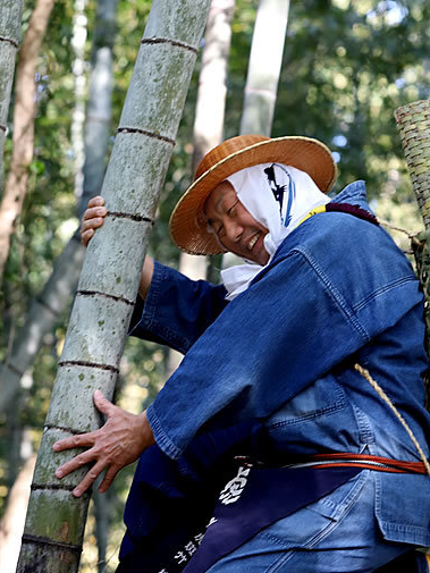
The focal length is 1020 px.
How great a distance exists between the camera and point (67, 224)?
14348 millimetres

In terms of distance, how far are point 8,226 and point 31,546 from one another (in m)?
2.98

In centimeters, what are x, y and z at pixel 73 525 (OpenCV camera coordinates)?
(-39, 65, 286)

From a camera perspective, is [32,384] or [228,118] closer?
[228,118]

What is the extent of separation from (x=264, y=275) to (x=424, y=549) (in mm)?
917

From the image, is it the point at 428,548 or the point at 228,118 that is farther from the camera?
the point at 228,118

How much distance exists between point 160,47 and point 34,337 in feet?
13.6

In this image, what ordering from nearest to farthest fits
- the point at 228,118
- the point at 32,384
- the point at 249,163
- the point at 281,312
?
the point at 281,312 < the point at 249,163 < the point at 228,118 < the point at 32,384

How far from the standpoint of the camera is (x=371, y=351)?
292 centimetres

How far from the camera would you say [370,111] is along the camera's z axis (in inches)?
500

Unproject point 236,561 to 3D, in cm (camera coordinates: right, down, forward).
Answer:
(6, 75, 282)

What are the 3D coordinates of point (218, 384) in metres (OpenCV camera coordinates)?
(0.01, 0.26, 2.74)

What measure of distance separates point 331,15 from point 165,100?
355 inches

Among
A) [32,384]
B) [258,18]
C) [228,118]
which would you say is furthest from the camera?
[32,384]

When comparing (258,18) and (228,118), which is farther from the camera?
(228,118)

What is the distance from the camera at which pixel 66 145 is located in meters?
12.5

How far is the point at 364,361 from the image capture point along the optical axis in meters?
2.91

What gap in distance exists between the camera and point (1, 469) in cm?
1525

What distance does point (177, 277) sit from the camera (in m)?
3.49

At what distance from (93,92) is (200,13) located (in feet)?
16.5

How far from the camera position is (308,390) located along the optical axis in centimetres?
285

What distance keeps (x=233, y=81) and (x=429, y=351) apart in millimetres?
8259

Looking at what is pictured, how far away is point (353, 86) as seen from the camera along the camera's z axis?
1253 cm
